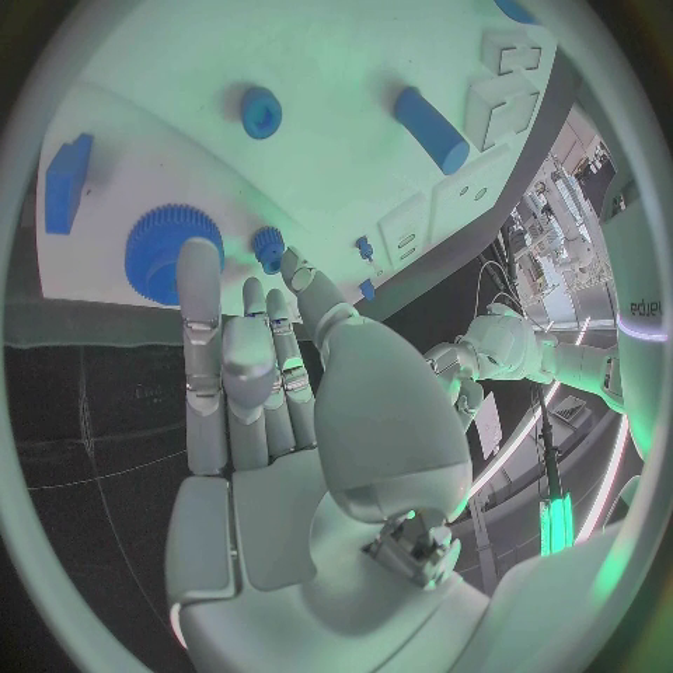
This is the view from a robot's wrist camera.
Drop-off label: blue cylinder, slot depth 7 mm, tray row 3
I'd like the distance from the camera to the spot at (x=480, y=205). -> Approx. 8.1 inches
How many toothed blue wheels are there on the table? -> There are two toothed blue wheels.
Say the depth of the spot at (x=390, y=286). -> Approx. 14.7 inches
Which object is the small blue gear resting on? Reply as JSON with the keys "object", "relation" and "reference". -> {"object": "small blue gear", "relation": "on", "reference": "pale work surface"}
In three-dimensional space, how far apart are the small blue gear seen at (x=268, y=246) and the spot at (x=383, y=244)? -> Approx. 5.7 inches
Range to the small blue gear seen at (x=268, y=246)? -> Approx. 4.5 inches
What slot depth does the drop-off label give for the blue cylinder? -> 7 mm
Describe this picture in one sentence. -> A jointed grey-white robot hand reaches towards a pale work surface with blue gears and other blue parts on it, while another robot hand and some equipment can be seen off to the right.
